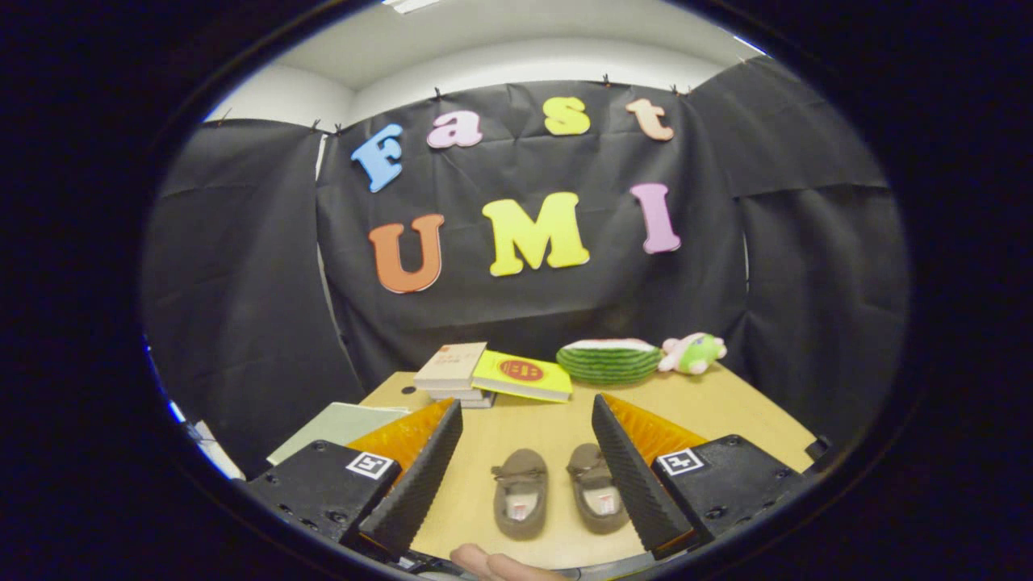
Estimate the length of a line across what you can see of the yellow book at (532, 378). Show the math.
True size ~ 25.9 cm
Opposite edges: (475, 368), (571, 385)
Size in pixels = sqrt((571 - 475)**2 + (385 - 368)**2) = 97 px
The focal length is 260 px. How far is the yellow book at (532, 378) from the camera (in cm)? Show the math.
Distance from the camera = focal length * true size / size in pixels = 260 * 25.9 / 97 = 69.4 cm
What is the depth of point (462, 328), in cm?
97.9
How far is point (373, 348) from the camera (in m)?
1.02
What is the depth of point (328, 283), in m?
0.97
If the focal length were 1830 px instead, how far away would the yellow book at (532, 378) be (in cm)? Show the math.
Distance from the camera = focal length * true size / size in pixels = 1830 * 25.9 / 97 = 488.6 cm
